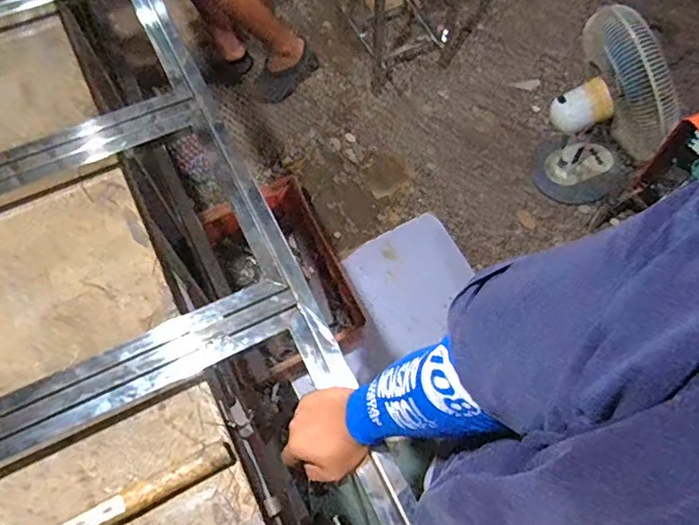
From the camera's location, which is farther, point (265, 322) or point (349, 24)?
point (349, 24)

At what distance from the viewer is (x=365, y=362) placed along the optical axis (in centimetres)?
149.8

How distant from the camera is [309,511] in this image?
1.28 meters

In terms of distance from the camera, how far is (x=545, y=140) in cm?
189.9

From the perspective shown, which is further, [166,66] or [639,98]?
[639,98]

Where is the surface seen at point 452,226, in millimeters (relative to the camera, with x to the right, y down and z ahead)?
(345, -121, 1743)

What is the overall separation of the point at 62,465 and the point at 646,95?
4.747 feet

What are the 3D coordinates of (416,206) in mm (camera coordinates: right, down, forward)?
(226, -188, 1751)

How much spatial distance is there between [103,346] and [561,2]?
7.184 feet

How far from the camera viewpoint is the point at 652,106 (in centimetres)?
132.1

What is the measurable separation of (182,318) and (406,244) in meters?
1.03

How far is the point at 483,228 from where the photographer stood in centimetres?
175.2

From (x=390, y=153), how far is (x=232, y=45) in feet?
2.22

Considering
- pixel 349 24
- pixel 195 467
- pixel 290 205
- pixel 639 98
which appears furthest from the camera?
pixel 349 24

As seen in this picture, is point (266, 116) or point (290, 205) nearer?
point (290, 205)

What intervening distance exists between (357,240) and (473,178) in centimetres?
47.8

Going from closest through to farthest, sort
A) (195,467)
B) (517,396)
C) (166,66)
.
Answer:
(517,396) → (195,467) → (166,66)

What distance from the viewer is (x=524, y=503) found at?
11.06 inches

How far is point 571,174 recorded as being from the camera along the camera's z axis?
178.3 cm

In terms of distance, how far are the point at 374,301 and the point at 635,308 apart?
4.601ft

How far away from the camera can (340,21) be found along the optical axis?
197.6cm

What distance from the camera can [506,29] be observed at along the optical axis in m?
2.06

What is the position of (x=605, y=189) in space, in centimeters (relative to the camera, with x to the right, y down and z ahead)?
(87.4, -24.9, 178.5)
